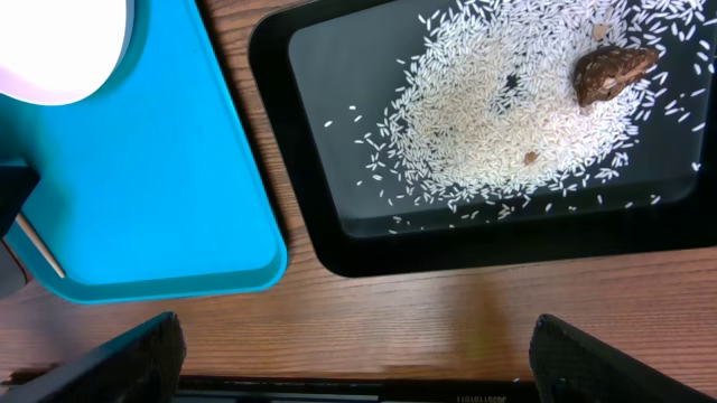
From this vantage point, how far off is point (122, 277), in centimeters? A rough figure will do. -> I'd say 38 cm.
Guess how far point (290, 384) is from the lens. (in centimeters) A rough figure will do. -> Around 41 cm.
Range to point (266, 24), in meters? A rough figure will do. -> Estimated at 0.21 m.
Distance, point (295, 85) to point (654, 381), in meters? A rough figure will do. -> It comes to 0.24 m.
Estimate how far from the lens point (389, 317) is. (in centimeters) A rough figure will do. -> About 34 cm from the camera.
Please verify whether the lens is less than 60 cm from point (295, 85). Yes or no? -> Yes
